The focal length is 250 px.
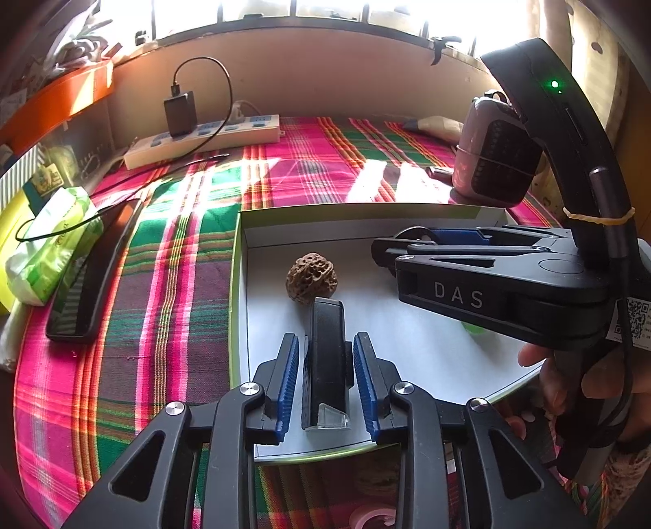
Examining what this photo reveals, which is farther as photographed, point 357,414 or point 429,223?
point 429,223

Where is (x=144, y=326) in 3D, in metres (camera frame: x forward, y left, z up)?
(0.136, 0.124, -0.034)

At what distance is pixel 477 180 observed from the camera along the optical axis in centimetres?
23.5

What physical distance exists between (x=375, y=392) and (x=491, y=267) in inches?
2.31

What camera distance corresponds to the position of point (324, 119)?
403mm

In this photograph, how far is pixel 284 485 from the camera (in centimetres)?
9.1

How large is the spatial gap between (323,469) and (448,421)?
0.241 feet

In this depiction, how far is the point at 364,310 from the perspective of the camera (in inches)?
6.17

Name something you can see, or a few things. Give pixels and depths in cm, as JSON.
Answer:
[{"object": "black rectangular bar", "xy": [326, 358], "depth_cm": 10.8}, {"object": "white cardboard tray", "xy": [427, 354], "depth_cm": 14.0}]

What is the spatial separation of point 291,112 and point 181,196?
1.050 feet

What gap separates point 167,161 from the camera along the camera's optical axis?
0.931 feet

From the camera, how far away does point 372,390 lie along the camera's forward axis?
78 mm

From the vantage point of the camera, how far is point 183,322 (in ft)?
0.46

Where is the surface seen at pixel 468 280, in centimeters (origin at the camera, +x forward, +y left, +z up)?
(7.0, -4.5, -0.1)

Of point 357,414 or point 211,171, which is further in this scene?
point 211,171

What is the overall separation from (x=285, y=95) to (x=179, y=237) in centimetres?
38.2

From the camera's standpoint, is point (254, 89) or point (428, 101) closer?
point (254, 89)

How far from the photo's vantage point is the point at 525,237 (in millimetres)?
106
